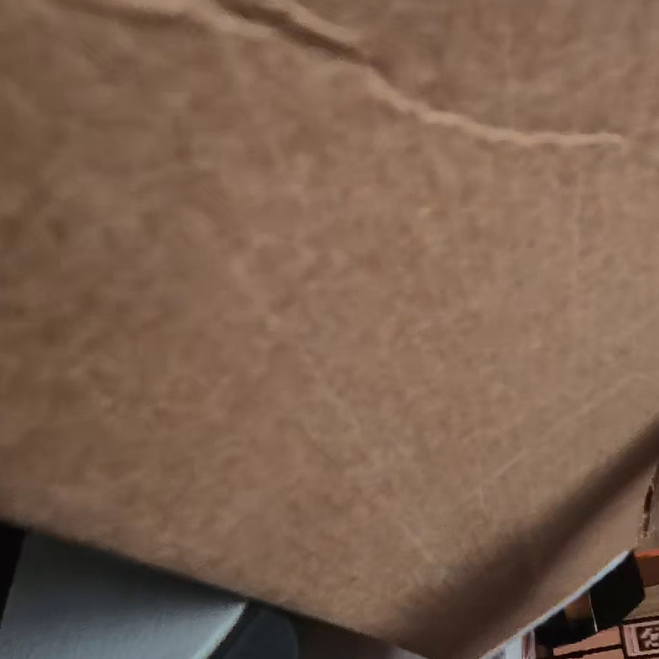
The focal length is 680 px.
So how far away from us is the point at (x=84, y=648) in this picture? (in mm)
Estimated at 74 millimeters.
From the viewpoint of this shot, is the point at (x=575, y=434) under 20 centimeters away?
Yes.
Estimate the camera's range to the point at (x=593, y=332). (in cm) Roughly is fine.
The depth is 7 centimeters.
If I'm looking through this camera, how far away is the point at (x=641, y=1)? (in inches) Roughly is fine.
The depth is 2 inches.
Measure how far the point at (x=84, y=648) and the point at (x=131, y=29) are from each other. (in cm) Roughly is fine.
Estimated: 6 centimeters.
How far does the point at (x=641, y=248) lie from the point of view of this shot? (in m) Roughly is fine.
Around 0.07 meters.
